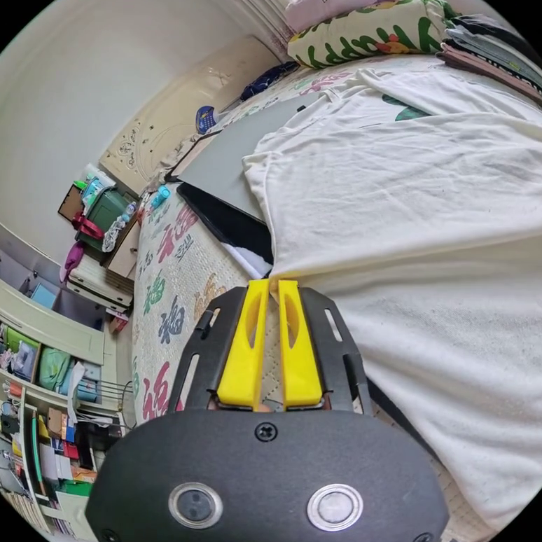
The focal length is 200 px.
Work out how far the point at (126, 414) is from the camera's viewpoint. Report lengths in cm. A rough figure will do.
Estimated at 151cm.
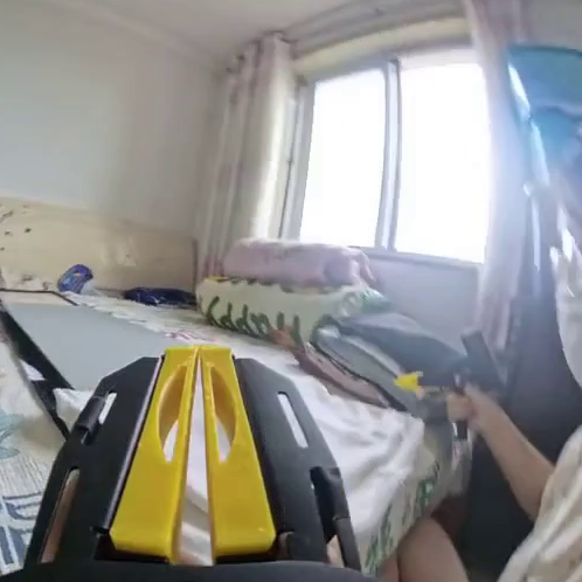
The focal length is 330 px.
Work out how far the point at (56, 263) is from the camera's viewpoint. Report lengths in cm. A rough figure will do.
Estimated at 263cm.
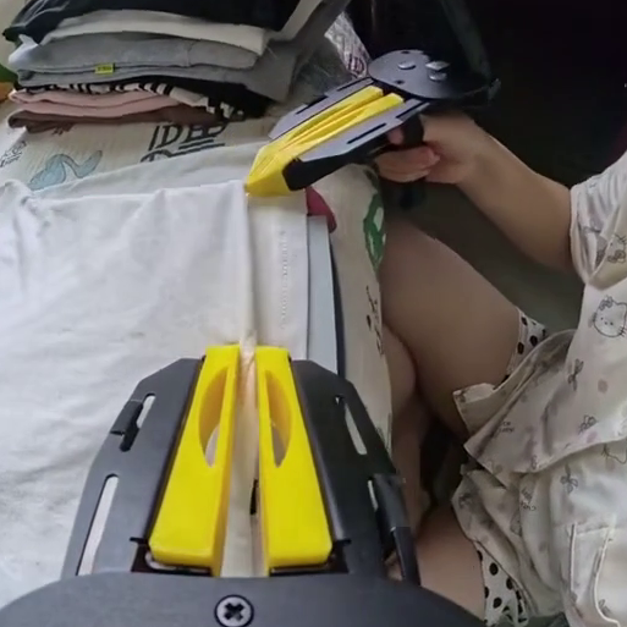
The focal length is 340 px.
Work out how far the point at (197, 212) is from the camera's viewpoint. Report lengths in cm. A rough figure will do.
Estimated at 33cm.
